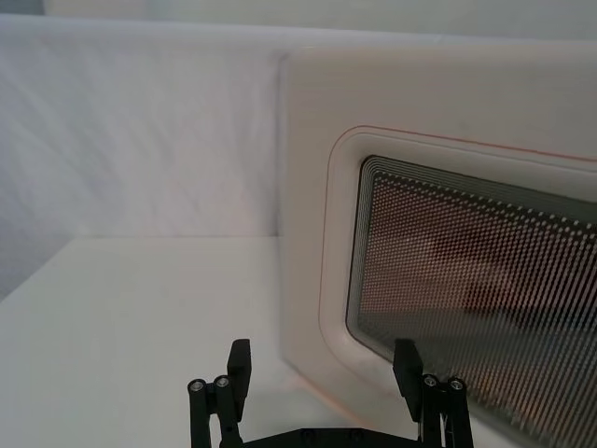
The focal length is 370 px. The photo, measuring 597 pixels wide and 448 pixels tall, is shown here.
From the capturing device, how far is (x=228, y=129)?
0.512 metres

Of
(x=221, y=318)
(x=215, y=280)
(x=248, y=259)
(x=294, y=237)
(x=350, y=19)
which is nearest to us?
(x=294, y=237)

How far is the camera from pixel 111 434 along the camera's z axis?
0.863 ft

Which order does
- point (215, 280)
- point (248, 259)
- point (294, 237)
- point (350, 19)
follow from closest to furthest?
point (294, 237) < point (215, 280) < point (248, 259) < point (350, 19)

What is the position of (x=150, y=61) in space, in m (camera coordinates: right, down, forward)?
(-0.191, -0.206, 0.464)

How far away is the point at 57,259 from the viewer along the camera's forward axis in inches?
18.97

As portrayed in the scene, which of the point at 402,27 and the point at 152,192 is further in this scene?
the point at 402,27

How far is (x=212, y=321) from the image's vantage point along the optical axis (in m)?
0.381

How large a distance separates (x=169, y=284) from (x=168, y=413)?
0.596ft

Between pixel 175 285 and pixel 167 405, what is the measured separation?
17.1cm

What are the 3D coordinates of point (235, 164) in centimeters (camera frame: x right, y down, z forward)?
(-9.6, -8.6, 53.5)

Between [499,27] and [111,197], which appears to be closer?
[111,197]

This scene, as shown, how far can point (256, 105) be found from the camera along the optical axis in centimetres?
50.3

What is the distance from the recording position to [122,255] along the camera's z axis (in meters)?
0.497

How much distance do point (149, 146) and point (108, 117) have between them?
0.061 metres

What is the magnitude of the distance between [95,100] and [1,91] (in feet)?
0.365

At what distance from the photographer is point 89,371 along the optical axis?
313mm

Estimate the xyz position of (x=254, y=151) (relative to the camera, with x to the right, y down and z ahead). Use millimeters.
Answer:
(-68, -104, 530)

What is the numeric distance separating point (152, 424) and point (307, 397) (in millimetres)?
118

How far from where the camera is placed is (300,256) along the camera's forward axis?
0.849 ft

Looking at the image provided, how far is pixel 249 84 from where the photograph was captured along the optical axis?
490 millimetres

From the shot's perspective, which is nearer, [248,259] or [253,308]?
[253,308]

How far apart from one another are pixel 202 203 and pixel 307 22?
323 millimetres
